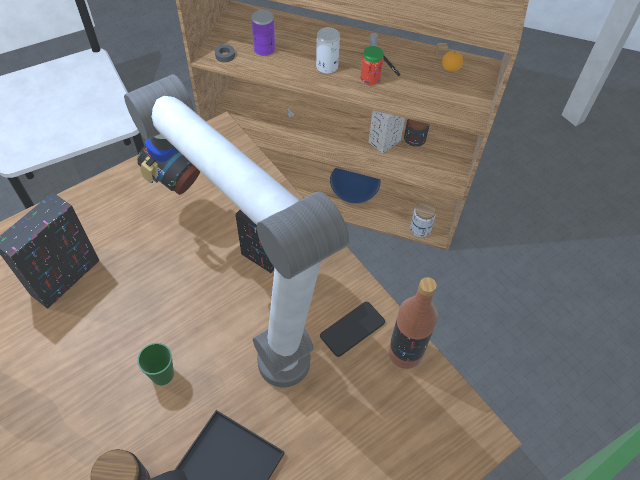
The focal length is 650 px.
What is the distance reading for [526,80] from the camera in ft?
9.146

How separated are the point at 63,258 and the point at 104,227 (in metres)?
0.186

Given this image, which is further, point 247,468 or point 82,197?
point 82,197

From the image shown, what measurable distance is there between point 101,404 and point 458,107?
1.230 m

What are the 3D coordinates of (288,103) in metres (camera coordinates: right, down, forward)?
(-0.110, -0.477, 2.258)

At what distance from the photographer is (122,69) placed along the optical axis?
2.769m

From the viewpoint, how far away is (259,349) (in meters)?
1.294

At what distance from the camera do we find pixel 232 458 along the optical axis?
127.2cm

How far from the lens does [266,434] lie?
1.302 m

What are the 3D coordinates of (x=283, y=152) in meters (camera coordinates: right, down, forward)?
(-0.121, -0.289, 2.134)

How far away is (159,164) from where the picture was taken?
4.590ft

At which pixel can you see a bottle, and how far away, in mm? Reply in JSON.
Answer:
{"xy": [414, 326], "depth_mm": 1226}

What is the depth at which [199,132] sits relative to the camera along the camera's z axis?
101.1 cm

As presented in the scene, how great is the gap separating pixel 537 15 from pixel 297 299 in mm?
2443

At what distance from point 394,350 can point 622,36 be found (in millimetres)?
1598

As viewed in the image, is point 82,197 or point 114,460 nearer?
point 114,460

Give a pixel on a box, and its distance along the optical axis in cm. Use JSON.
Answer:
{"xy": [48, 250], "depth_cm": 134.5}

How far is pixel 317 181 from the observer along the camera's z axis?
96.27 inches

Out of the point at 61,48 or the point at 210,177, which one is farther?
the point at 61,48
